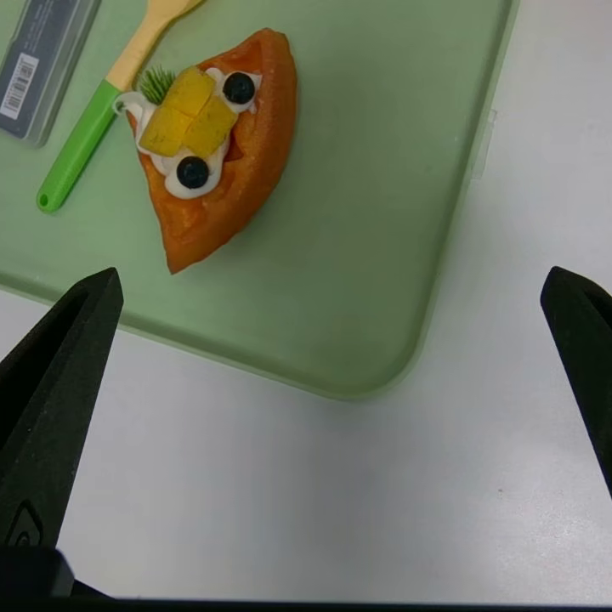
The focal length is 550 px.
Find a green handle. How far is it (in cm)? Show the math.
Pixel: (98, 113)
Endpoints: (42, 210), (114, 87)
Size in the image = sqrt((114 - 42)^2 + (210 - 87)^2) = 143 px
Physical size: about 7.7 cm
Distance from the camera = focal length * physical size / size in the image = 550 * 7.7 / 143 = 29.6 cm
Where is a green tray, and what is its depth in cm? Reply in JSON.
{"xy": [302, 304], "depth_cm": 26.1}
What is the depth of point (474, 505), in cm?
23.8
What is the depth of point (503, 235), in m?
0.236
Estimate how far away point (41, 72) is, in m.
0.291
